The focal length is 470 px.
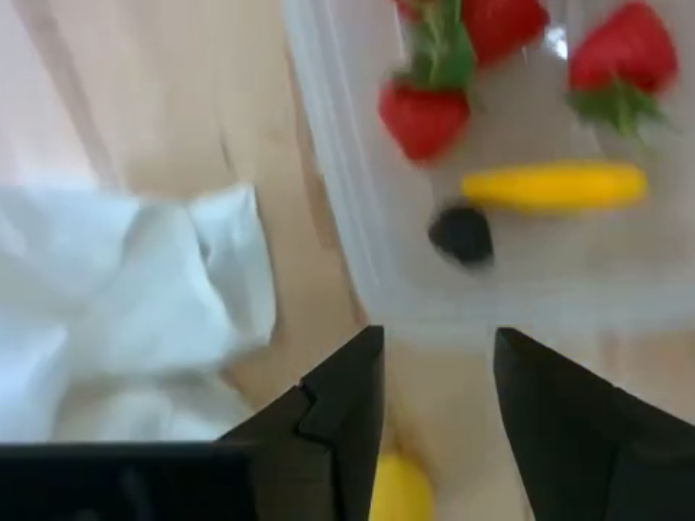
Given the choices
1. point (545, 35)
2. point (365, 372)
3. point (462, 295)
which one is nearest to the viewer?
point (365, 372)

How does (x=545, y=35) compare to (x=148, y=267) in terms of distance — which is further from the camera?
(x=148, y=267)

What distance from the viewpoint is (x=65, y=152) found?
0.300 metres

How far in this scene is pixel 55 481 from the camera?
0.124ft

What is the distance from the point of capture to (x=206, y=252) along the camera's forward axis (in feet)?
0.858

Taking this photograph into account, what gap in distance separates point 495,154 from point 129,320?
0.633 ft

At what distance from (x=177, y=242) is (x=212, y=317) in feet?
0.145

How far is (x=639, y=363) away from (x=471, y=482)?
0.120 metres

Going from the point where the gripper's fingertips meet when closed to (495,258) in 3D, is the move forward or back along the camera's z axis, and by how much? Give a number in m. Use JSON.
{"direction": "forward", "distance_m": 0.111}

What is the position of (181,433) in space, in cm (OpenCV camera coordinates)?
(-7.2, 7.6, 21.2)

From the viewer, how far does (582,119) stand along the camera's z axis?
18.5cm

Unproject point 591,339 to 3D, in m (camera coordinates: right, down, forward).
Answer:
(0.125, 0.040, 0.227)

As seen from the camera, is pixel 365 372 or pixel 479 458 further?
pixel 479 458

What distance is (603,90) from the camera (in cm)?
17.3

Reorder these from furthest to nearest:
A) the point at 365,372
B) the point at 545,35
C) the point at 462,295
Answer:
the point at 462,295 → the point at 545,35 → the point at 365,372

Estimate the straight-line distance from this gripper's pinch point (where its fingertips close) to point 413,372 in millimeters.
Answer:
164

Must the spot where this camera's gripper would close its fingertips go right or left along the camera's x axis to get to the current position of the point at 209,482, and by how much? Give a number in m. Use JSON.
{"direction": "left", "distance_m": 0.032}

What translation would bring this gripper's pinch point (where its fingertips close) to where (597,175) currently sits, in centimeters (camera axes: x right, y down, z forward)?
(7.9, -5.5, 7.3)

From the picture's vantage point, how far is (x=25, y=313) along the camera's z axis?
235 mm

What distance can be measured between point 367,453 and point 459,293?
168 millimetres

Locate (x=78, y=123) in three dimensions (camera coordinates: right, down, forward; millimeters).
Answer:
(-156, -80, 292)

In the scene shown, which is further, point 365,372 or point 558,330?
point 558,330

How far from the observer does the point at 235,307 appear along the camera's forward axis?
0.263m

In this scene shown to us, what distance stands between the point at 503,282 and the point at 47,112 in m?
0.282

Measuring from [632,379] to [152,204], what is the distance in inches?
10.59

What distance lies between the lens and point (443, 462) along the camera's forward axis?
27.3 centimetres

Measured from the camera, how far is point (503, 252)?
0.217 m
